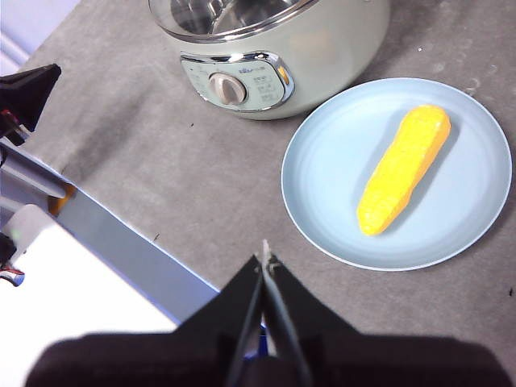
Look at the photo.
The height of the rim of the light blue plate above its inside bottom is 0.8 inches.
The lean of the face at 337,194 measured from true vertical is 88°.
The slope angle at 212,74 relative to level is 73°.
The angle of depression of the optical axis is 56°.
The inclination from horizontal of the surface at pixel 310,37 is 85°.
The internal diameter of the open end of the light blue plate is 7.5 inches.
